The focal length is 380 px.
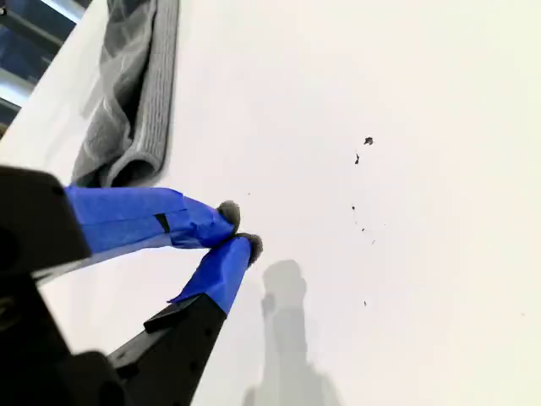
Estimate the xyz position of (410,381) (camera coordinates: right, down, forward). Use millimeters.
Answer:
(40, 53, 113)

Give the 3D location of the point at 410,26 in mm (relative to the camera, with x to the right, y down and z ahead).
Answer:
(55, -71, 156)

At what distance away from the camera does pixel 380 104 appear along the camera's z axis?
0.499 ft

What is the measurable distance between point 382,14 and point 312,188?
0.08 meters

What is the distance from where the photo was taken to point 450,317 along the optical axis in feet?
0.37

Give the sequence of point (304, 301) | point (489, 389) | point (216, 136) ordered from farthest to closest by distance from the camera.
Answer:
point (216, 136) → point (304, 301) → point (489, 389)

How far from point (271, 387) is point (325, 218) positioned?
64 mm

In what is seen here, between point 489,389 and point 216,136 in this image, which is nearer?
point 489,389

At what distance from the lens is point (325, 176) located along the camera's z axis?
6.15 inches

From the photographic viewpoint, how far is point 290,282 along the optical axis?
0.15 meters

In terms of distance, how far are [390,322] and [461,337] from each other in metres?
0.02

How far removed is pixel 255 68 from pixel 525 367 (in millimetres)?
179

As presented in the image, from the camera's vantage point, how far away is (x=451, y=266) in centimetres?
11.7

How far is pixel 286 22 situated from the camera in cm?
21.0

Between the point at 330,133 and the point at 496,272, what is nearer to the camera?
the point at 496,272

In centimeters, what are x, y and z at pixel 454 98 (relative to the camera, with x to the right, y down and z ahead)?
(6.3, -3.6, 13.4)

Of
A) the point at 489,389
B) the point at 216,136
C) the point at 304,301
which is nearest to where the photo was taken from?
the point at 489,389

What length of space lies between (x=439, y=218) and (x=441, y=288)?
0.072 ft

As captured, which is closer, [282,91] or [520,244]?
[520,244]

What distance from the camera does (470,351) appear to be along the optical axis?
107 mm

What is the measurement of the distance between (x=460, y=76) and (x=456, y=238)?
2.30 inches

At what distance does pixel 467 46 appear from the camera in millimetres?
137

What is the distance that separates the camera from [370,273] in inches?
5.18
